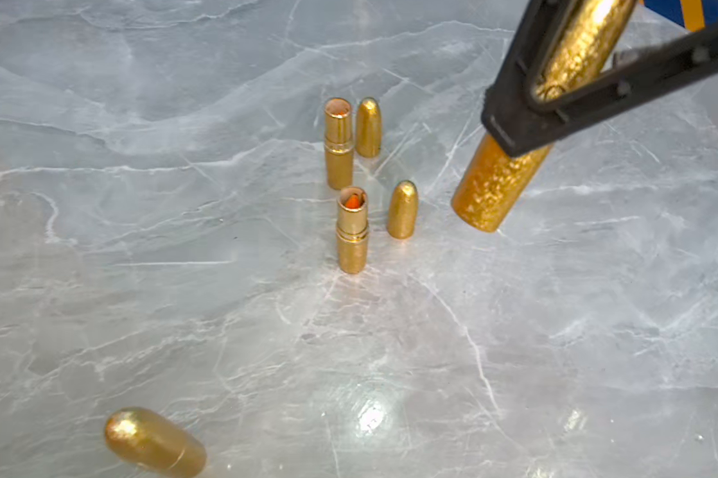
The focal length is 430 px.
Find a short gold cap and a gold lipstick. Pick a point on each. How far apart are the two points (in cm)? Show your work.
Short gold cap: at (404, 206), depth ≈ 27.0 cm
Gold lipstick: at (498, 177), depth ≈ 13.0 cm
Gap in the image plane ≈ 3.5 cm
Depth gap = 27.0 - 13.0 = 14.0 cm
Total distance = sqrt(gap in the image plane^2 + depth gap^2) = sqrt(3.5^2 + 14.0^2) = 14.4 cm
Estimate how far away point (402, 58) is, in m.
0.376
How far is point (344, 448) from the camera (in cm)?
22.8
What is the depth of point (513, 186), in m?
0.134
